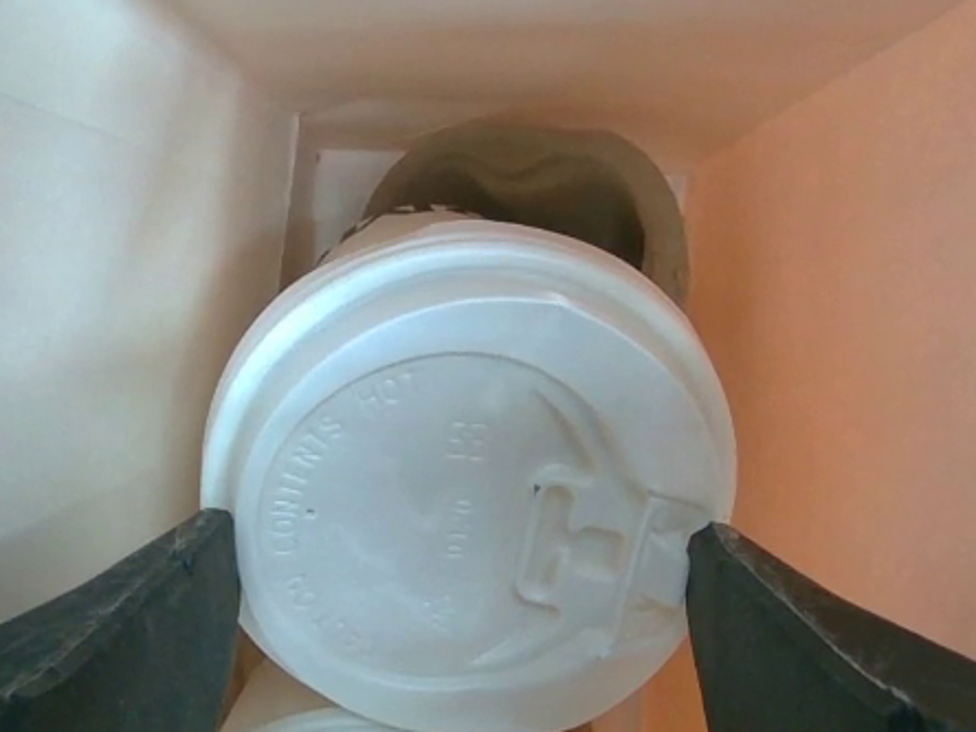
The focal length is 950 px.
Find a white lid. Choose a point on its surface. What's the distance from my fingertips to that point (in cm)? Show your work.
Where the fingertips would meet: at (461, 540), depth ≈ 14.9 cm
White lid: at (469, 473), depth ≈ 14.5 cm
Ahead = object depth - fingertip depth = 14.5 - 14.9 = -0.4 cm
Right of the fingertips ≈ 0.1 cm
Down from the fingertips ≈ -1.1 cm
Total distance = √(ahead² + right² + down²) = √((-0.4)² + 0.1² + (-1.1)²) = 1.2 cm
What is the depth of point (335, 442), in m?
0.14
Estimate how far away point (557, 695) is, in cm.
15.6
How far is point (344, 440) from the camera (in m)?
0.14
